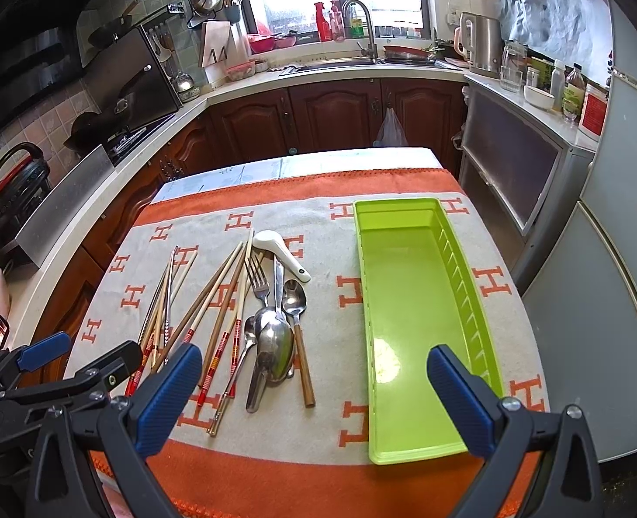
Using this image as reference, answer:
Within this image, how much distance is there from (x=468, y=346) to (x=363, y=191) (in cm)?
29.8

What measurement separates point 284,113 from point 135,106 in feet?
1.973

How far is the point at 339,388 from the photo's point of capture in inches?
9.29

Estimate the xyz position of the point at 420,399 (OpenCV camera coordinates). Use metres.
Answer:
(0.096, 0.130, 0.213)

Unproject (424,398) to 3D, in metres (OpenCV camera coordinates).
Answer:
(0.100, 0.130, 0.213)

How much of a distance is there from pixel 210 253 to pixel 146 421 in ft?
1.171

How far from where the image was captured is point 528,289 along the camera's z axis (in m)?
0.629

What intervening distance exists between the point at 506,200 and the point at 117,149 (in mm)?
1287

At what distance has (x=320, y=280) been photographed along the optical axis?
1.074 feet

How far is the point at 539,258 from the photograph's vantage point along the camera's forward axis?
603 mm

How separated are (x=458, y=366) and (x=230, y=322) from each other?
0.267m

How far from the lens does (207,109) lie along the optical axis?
0.934 metres

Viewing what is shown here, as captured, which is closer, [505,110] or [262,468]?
[262,468]

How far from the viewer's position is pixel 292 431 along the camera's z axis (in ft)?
0.694

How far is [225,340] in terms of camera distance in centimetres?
28.4

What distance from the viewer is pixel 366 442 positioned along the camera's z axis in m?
0.196

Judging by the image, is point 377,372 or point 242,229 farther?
point 242,229

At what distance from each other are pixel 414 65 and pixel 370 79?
0.255 metres

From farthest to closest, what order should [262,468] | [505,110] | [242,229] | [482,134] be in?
[482,134] → [505,110] → [242,229] → [262,468]

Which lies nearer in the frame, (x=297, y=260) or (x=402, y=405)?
(x=402, y=405)

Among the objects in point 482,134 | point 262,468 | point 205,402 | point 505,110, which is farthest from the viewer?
point 482,134

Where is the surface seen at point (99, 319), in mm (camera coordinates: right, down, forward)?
(-374, 99, 334)

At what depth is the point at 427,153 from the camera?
518 mm
